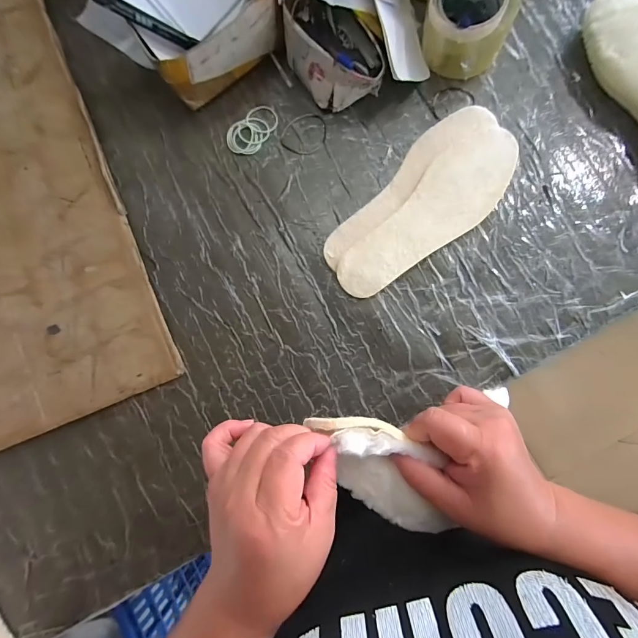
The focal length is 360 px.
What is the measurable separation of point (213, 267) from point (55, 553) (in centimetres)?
42.5

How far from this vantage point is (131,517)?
478 mm

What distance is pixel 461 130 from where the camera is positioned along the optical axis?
1.491 feet

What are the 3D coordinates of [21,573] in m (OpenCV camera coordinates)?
(-0.385, 0.330, 0.486)

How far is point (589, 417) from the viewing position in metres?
1.206

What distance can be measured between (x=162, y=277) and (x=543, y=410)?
53.67 inches

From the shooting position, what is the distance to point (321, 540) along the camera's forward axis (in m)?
0.231

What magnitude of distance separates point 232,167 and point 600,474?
1.469 meters

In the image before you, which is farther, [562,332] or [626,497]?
[626,497]

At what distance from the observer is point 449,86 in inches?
18.72

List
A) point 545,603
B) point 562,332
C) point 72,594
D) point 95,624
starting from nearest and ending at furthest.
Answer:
point 545,603 → point 562,332 → point 72,594 → point 95,624

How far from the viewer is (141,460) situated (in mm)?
483

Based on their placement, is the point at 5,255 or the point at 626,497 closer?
the point at 5,255

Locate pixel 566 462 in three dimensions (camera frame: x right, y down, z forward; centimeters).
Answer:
(87.7, 50.6, 125.7)

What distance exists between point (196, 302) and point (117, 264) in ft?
0.373

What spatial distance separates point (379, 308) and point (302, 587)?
31.4cm

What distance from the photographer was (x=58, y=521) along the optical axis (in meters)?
0.491

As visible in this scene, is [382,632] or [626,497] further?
[626,497]

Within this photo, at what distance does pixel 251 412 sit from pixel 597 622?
0.372 metres

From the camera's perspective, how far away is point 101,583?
1.544ft

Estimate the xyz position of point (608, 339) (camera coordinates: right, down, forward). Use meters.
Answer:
(0.954, 0.066, 1.160)

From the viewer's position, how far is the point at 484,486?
0.222 meters

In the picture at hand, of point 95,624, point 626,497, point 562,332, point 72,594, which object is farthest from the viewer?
point 626,497
